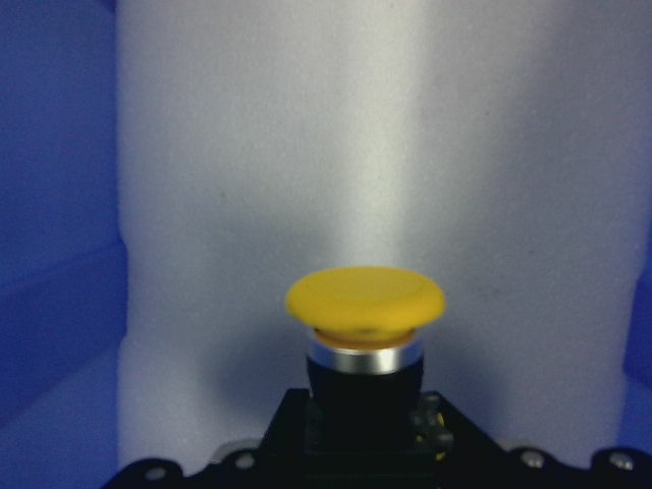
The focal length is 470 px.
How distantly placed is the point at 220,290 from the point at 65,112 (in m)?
0.076

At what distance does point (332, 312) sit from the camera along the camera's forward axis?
125 mm

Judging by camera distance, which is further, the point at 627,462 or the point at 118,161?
the point at 118,161

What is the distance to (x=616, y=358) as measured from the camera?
0.170 meters

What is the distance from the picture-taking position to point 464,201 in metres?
0.163

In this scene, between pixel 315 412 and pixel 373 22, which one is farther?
pixel 373 22

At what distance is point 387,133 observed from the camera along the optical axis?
161 millimetres

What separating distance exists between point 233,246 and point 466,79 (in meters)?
0.098

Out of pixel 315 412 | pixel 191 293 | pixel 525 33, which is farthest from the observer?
pixel 191 293

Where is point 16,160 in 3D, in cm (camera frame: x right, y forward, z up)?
(-8.1, 12.0, 2.1)

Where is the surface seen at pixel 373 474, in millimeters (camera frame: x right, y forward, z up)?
(9, 105, -52)

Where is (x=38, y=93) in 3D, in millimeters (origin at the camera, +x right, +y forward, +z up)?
(-79, 126, 40)

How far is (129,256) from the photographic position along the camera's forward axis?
0.567 ft

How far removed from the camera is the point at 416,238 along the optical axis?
0.166 m

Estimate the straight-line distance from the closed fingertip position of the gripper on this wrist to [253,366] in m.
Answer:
0.046

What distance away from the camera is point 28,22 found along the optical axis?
0.119 m

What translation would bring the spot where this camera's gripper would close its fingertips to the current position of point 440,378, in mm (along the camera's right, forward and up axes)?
(29, 15, 9)

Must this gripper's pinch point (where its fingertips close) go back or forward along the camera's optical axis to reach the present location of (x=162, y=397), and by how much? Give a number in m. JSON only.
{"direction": "forward", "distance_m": 0.021}

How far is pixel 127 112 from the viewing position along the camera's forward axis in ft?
0.537

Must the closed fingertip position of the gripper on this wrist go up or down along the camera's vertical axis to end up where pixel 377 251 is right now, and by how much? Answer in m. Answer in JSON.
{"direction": "up", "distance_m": 0.057}

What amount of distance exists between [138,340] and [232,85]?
101 millimetres

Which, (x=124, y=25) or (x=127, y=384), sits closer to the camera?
(x=124, y=25)

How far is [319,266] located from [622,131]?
11.2 cm

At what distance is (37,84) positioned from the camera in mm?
125

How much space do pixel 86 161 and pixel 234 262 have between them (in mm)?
58

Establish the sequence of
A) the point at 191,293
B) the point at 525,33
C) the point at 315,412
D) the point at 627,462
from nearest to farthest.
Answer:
the point at 627,462, the point at 315,412, the point at 525,33, the point at 191,293

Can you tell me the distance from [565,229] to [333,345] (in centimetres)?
9.6
